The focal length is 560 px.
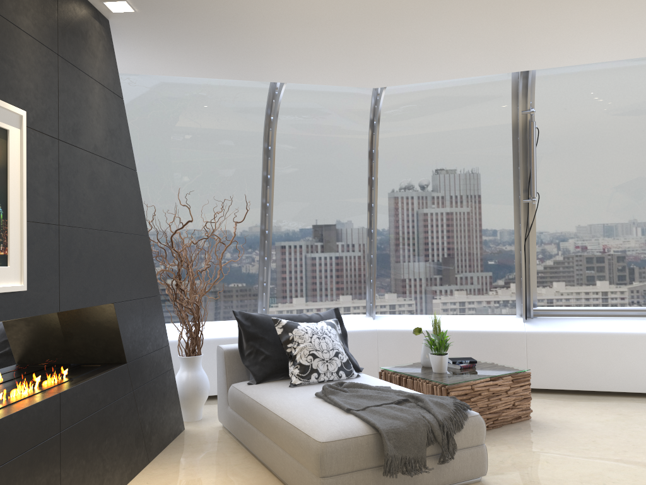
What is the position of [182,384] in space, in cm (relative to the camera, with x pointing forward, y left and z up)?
(488, 122, -124)

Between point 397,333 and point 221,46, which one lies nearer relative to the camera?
point 221,46

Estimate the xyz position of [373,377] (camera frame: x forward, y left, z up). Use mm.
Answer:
(4498, -403, -1088)

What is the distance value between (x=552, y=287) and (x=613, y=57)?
8.54 feet

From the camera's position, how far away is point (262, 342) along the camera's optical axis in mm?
4497

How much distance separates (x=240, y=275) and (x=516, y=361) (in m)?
3.06

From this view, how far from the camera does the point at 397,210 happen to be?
20.7 feet

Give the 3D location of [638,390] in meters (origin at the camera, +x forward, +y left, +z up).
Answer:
(5.40, -3.05, -1.43)

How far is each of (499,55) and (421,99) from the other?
162 cm

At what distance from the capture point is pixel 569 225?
5.84m

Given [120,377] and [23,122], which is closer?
[23,122]

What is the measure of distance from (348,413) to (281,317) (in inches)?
56.7

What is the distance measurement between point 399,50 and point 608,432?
334cm

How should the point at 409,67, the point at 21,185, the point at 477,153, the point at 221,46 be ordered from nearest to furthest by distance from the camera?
the point at 21,185, the point at 221,46, the point at 409,67, the point at 477,153

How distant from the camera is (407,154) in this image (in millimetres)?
6106

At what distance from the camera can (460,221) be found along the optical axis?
20.1 ft

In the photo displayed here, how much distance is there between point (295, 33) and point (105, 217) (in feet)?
5.62

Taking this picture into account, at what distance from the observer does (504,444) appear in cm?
415

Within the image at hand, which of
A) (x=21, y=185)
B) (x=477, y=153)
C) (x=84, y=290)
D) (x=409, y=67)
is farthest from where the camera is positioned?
(x=477, y=153)

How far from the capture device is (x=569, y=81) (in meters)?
5.36

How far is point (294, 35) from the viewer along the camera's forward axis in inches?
148

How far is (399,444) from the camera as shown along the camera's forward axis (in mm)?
3117

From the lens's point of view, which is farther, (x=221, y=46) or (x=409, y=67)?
(x=409, y=67)
